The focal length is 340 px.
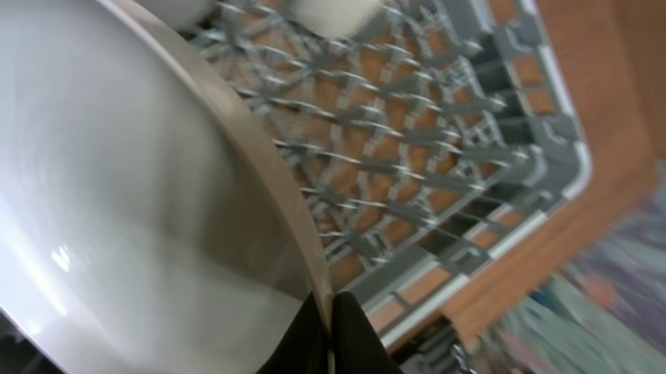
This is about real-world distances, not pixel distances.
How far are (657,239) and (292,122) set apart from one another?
0.629m

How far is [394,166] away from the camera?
0.352m

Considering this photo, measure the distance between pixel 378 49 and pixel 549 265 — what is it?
36.1 cm

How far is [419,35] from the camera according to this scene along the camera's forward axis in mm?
339

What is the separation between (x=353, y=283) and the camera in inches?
13.86

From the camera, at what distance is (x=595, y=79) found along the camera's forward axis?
1.424 ft

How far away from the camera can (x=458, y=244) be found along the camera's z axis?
1.059 feet

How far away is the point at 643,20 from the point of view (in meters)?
0.410

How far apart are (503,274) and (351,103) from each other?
0.290 meters

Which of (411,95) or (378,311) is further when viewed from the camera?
(411,95)

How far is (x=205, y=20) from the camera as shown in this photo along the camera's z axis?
0.892ft

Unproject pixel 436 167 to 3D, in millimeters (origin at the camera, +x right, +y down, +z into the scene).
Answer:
(115, -19, 366)

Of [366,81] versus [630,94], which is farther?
[630,94]

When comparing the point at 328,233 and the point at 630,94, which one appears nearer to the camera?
the point at 328,233

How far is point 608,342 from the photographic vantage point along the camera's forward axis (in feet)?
2.476

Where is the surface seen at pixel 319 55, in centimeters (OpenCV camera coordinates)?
(-0.9, -12.1, 31.2)

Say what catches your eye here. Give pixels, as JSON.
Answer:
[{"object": "plate", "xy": [124, 197]}]

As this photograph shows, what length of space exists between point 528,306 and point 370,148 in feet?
2.893
